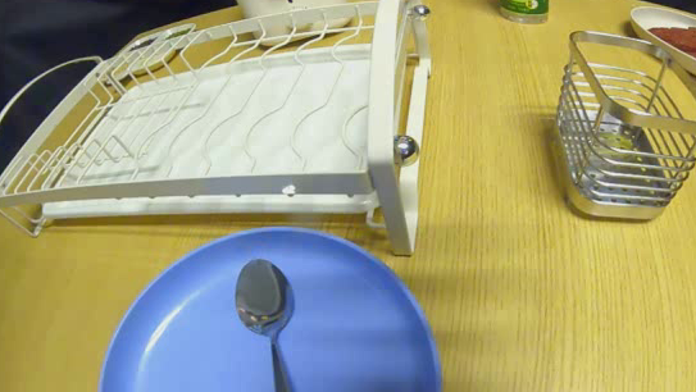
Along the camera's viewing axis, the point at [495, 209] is 255 millimetres out.
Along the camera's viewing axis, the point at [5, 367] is 248 millimetres out.
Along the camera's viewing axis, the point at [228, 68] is 441 millimetres out.
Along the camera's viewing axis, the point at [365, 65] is 392 millimetres out.
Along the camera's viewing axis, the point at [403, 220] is 205 millimetres out.
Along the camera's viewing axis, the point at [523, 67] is 373 millimetres out.
